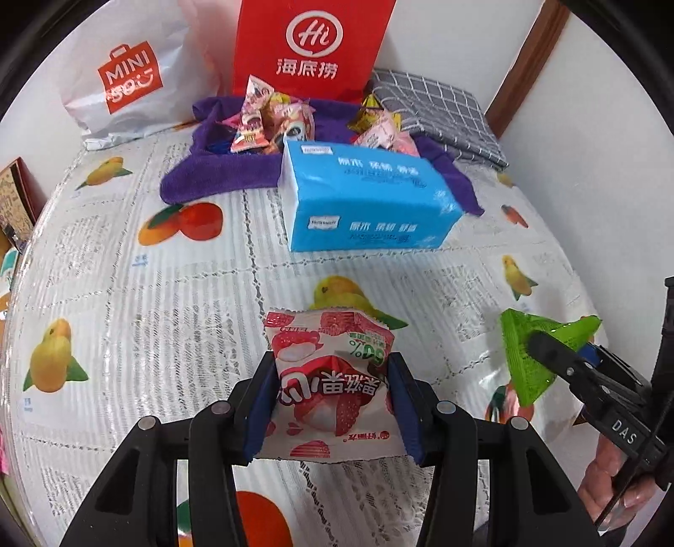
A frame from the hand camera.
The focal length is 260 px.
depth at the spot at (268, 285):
7.4 in.
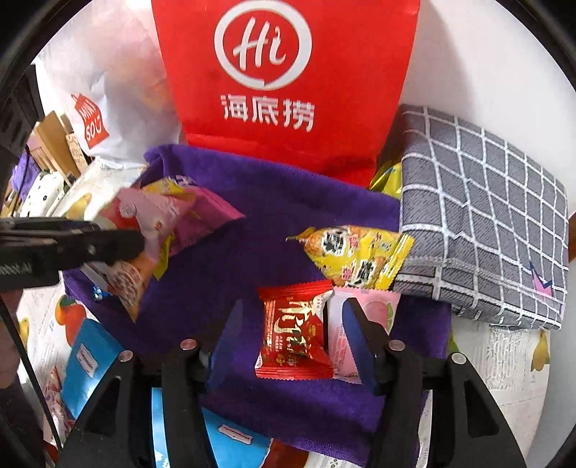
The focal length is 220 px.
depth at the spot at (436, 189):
6.4 in.
